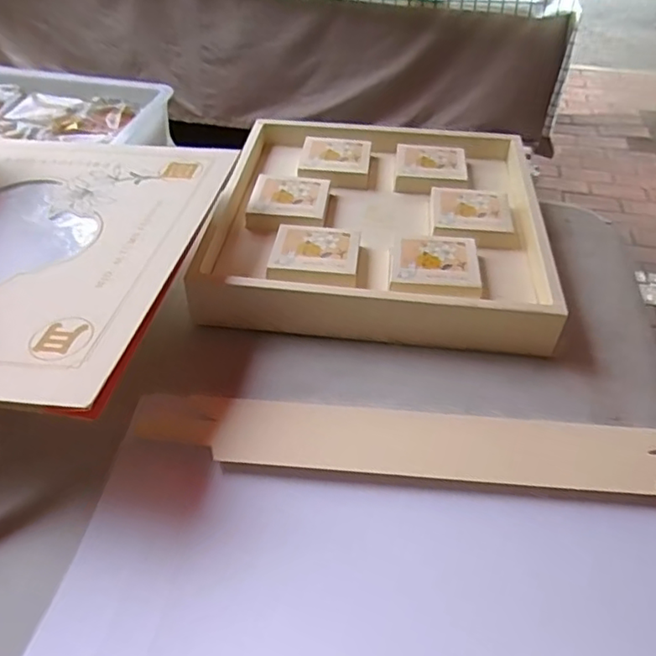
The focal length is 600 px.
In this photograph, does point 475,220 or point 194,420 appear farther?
point 475,220

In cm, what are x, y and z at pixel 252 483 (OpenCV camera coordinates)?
(-5.7, 11.8, 45.2)

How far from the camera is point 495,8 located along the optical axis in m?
1.90

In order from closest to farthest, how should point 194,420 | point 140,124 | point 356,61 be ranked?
point 194,420 < point 140,124 < point 356,61

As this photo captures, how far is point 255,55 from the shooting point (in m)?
2.30

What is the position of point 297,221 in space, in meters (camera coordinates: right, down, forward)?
(-0.033, -0.115, 0.644)

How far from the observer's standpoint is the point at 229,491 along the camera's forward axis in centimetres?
44.9

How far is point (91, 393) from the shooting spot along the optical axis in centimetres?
37.8

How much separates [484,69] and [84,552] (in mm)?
2075

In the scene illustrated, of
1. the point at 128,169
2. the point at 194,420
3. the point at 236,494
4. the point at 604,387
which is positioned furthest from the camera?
the point at 128,169

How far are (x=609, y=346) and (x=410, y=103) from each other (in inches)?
74.07

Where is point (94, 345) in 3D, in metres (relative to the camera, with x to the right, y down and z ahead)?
(-0.164, 0.012, 0.417)

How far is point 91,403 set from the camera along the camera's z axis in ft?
1.24

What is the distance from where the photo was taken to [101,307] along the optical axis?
0.45 metres

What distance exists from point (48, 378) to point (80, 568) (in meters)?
0.13

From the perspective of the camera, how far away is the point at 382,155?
78.0 centimetres

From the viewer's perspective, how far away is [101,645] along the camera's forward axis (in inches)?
14.29

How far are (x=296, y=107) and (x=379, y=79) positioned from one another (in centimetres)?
35.4

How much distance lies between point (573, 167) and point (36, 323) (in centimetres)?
251.1

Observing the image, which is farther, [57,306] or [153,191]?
[153,191]

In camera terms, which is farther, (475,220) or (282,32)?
(282,32)

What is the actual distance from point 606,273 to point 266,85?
1.97 meters

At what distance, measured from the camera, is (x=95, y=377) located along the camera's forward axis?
1.271 feet
